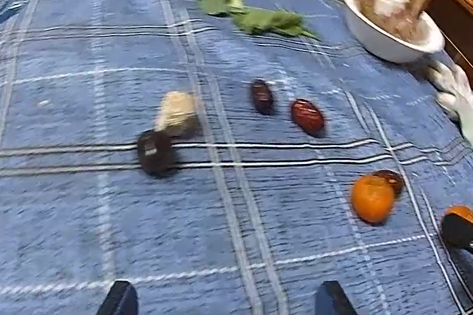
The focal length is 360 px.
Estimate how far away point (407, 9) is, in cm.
36.7
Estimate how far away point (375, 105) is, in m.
0.331
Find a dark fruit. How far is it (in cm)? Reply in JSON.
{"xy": [305, 115], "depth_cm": 26.5}
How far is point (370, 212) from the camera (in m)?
0.224
